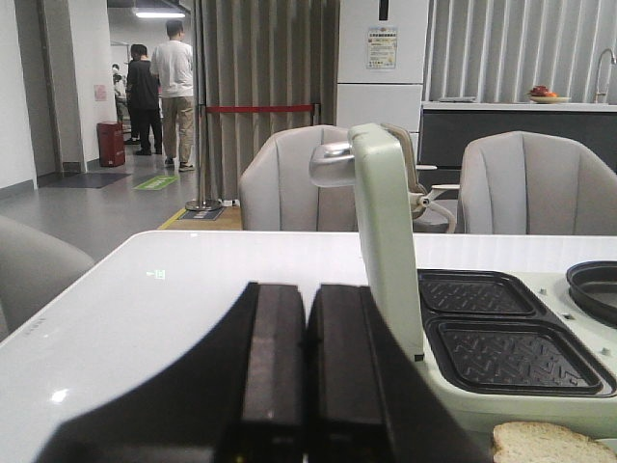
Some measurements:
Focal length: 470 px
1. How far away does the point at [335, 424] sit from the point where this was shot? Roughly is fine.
0.07 metres
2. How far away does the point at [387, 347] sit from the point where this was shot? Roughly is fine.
0.09 metres
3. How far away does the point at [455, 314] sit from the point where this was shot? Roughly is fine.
0.48 metres
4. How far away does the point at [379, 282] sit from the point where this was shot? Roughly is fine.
0.34 metres
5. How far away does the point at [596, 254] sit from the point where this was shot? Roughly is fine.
0.83 metres
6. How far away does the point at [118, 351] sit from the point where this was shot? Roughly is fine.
0.51 metres
